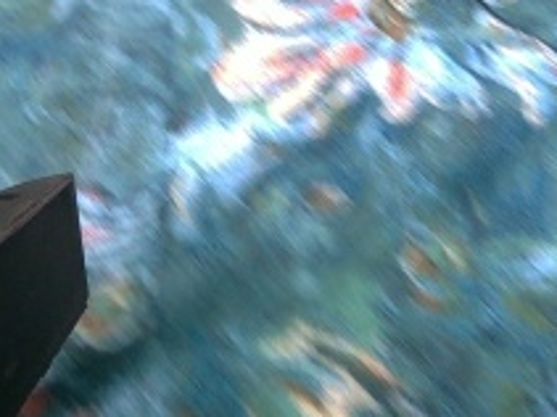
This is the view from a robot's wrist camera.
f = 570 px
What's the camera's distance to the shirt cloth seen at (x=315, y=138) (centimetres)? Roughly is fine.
15 centimetres from the camera.
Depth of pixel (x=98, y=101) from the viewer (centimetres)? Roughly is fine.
Around 16 centimetres.
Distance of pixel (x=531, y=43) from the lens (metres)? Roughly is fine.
Roughly 0.17 metres.
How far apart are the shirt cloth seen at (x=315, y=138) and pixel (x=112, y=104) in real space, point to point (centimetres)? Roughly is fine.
roughly 6 centimetres
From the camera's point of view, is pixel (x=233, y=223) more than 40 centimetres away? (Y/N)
N
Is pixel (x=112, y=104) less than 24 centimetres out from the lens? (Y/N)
Y
